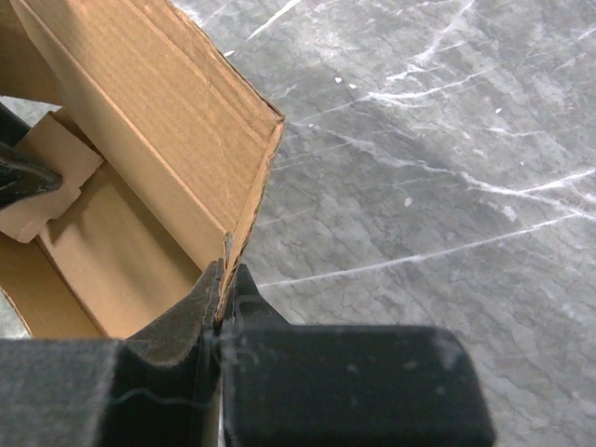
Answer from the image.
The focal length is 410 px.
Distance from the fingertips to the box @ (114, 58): 8.9 cm.
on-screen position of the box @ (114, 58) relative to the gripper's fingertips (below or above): Above.
